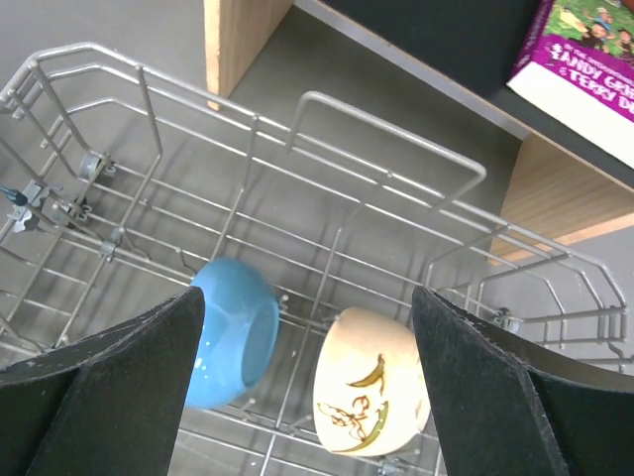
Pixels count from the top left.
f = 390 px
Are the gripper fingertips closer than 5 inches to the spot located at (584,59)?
No.
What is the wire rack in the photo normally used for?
It is normally used for holding dishes, as in a dishwasher.
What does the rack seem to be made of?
It seems to be made of metal wire.
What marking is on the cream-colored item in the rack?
Curved yellow-green shapes and brown markings
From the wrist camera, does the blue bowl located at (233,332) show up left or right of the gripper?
Left, that's it.
